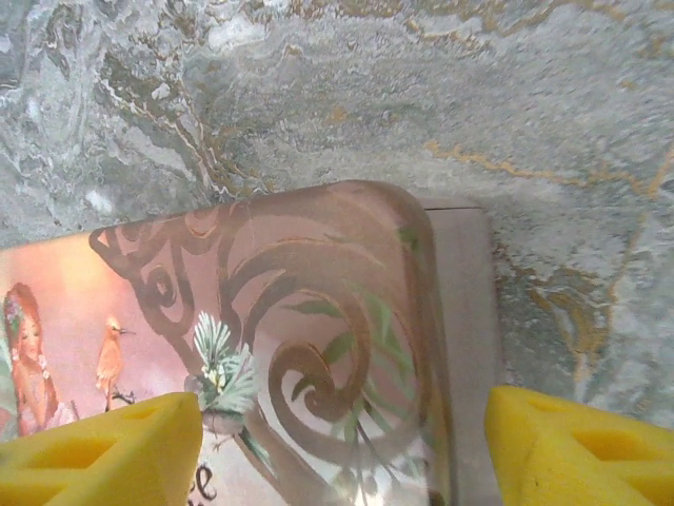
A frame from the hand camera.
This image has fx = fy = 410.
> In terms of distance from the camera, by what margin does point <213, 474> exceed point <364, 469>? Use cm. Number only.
3.1
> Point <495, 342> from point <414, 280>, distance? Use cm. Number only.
9.2
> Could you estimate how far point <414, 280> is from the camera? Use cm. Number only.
7.0
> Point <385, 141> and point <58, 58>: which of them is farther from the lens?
point <58, 58>
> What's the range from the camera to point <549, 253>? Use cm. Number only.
14.1
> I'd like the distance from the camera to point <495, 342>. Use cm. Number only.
14.6
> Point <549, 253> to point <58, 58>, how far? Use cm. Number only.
34.3
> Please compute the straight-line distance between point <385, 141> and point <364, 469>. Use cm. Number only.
12.5
